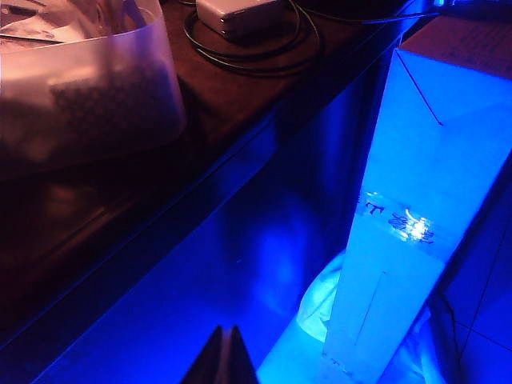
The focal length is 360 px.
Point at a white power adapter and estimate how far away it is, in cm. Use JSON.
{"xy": [234, 19], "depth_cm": 40.0}
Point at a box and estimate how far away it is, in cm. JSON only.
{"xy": [442, 146], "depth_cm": 33.2}
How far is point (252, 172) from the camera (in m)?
0.33
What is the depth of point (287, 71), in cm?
35.5
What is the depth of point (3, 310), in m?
0.19
